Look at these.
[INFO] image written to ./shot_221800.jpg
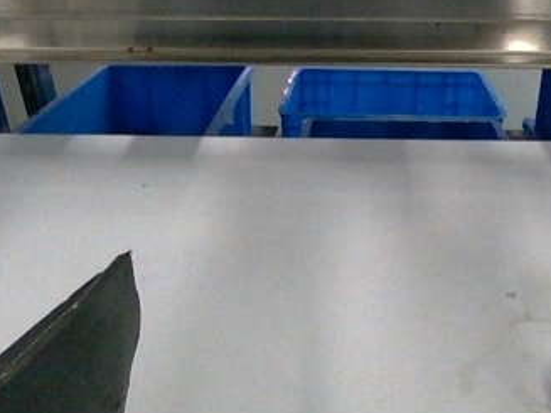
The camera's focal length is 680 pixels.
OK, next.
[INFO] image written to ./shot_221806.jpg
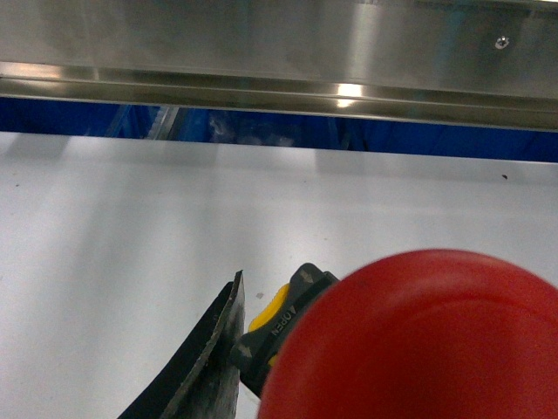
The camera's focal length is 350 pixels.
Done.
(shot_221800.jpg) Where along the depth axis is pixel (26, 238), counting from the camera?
I'd say 45.7 centimetres.
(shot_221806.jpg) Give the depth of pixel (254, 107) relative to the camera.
It's about 29.7 centimetres away.
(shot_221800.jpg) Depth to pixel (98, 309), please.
Depth: 9.3 centimetres.
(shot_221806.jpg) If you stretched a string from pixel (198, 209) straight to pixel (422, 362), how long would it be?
They're about 28.4 centimetres apart.
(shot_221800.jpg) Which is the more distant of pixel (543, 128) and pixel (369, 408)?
Farther: pixel (543, 128)
